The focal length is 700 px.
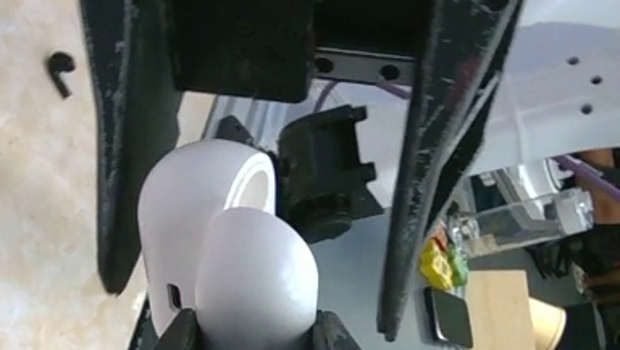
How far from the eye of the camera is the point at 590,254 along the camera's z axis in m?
5.673

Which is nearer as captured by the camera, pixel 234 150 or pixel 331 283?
pixel 234 150

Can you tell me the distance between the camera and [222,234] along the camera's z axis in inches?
4.99

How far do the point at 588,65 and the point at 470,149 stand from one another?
295 mm

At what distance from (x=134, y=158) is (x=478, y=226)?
1023 millimetres

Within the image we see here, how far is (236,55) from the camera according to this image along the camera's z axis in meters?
0.208

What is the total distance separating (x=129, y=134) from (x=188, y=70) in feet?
0.169

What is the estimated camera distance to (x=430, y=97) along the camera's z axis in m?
0.158

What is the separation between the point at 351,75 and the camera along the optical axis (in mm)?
218

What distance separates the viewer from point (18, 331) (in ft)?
1.278

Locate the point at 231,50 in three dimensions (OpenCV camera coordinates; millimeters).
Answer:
(-23, -36, 207)

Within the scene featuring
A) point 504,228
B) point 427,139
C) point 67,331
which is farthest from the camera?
point 504,228

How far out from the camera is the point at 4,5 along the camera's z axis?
0.458 m

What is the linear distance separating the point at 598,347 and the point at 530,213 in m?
3.351

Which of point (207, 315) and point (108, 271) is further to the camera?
point (108, 271)

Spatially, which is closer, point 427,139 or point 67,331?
point 427,139

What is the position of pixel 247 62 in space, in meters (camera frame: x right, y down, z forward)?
(-0.019, -0.033, 0.209)

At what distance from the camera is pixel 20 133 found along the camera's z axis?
17.15 inches

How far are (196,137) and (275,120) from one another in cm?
13.0

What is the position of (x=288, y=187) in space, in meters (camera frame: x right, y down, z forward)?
(-0.017, 0.010, 0.517)

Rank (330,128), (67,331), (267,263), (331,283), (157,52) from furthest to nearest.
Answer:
(331,283)
(330,128)
(67,331)
(157,52)
(267,263)

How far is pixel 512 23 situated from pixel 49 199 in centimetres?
34.6

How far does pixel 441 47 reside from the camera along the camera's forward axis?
15.6 cm
